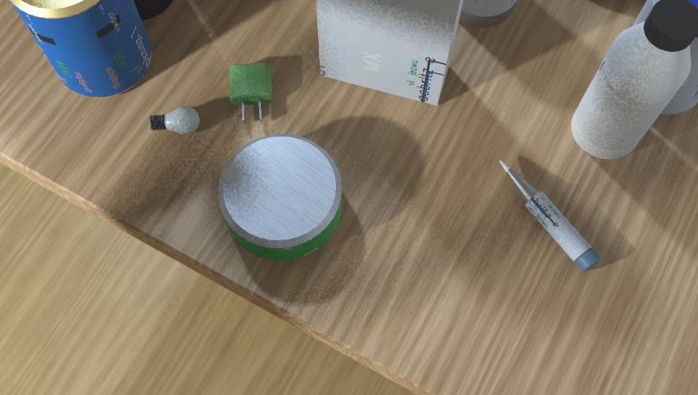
How far is the marker at (554,222) away from the bulb at (176,121)?
Answer:
27.9 cm
the depth at the can at (281,196)?
Answer:
53.2 cm
How far away does point (151,117) sit from the point where this was shot?
Answer:
57.8 cm
The charger at (250,86) — depth?
Answer:
58.8 cm
Find the distance between the marker at (554,222) and the camera.
Answer:
54.7 cm
What is the distance between the camera and the bulb at (176,121)?
Answer:
57.3 cm
At what distance from the camera does point (669,238) appear?
Answer:
55.9 cm
How far from the camera would you say point (481,95) is?
Answer:
60.4 cm
